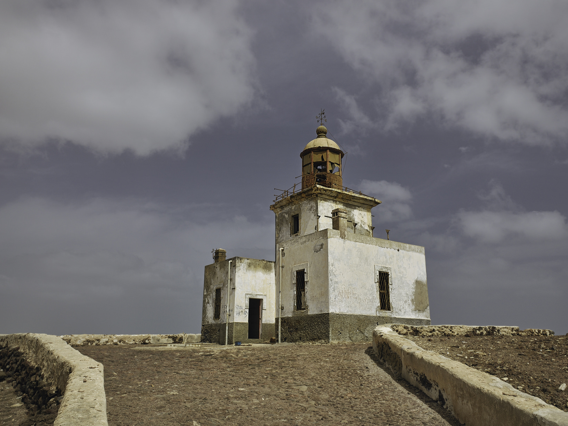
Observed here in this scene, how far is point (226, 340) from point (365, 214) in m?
9.24

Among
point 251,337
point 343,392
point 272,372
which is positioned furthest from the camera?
point 251,337

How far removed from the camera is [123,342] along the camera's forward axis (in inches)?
643

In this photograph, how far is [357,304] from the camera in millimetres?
16877

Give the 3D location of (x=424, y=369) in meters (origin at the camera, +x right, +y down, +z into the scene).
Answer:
(2.03, 2.26, 6.38)

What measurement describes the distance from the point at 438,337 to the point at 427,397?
189 inches

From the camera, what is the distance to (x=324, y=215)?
20.9 meters

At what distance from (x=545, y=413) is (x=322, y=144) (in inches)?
783

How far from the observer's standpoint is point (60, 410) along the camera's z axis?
439 cm

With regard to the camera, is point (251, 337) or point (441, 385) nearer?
point (441, 385)

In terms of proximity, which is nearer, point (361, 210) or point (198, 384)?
point (198, 384)

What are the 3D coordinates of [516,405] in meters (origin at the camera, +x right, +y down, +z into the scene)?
(2.14, 1.77, 4.04)

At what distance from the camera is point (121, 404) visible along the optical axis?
556 cm

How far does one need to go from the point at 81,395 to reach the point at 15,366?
7.04 metres

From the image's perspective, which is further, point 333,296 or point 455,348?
point 333,296

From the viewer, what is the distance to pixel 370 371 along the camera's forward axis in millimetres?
7939

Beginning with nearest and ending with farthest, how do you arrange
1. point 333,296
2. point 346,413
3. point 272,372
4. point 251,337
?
point 346,413 < point 272,372 < point 333,296 < point 251,337

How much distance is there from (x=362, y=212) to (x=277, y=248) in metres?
5.27

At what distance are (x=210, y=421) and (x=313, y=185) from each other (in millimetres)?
16772

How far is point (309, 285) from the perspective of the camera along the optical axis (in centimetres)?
1729

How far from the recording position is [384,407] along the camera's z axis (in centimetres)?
577

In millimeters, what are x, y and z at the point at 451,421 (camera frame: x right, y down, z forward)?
(1943, 2427, 5113)

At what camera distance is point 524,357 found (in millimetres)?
6816
